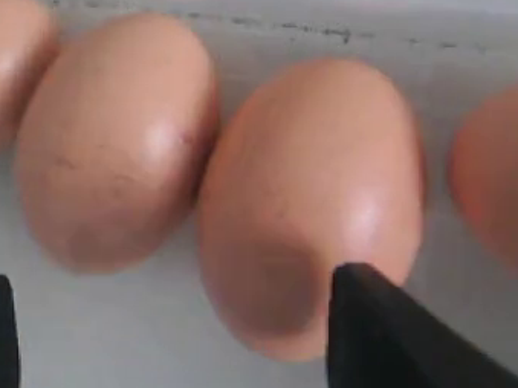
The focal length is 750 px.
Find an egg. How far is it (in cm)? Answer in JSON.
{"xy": [314, 179], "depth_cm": 13.3}
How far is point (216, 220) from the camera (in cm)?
14.1
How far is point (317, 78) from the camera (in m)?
0.14
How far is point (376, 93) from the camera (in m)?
0.14
